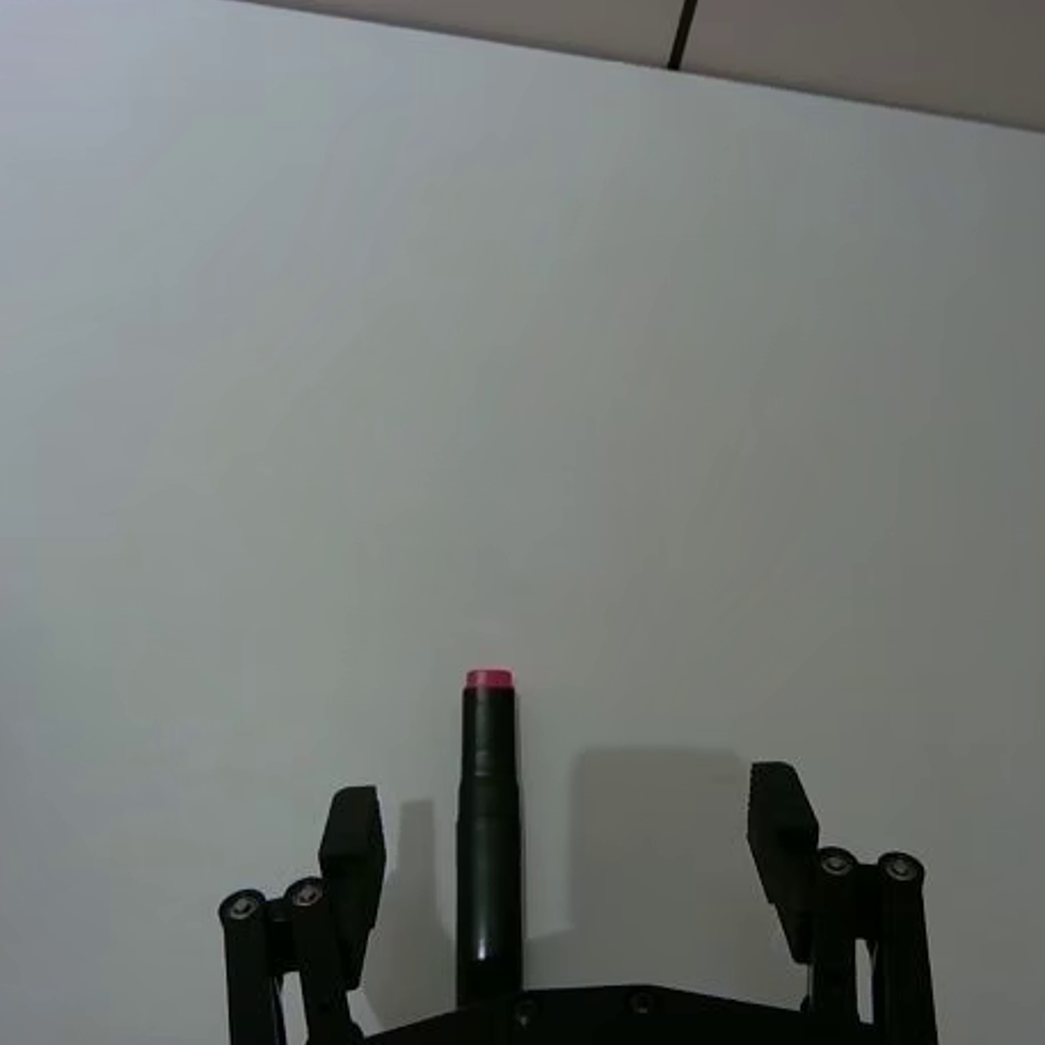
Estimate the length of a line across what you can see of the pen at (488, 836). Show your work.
Real size ≈ 1.6 cm
Endpoints: (456, 836), (522, 836)
Size in the image = 522 − 456 = 66 px
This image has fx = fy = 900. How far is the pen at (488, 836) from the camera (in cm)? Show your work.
Distance from the camera = focal length × real size / size in the image = 900 × 1.6 / 66 = 21.8 cm
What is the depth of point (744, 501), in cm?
27.8
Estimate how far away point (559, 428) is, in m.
0.281
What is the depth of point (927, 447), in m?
0.293
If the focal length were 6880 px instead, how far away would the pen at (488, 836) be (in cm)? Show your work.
Distance from the camera = focal length × real size / size in the image = 6880 × 1.6 / 66 = 166.8 cm
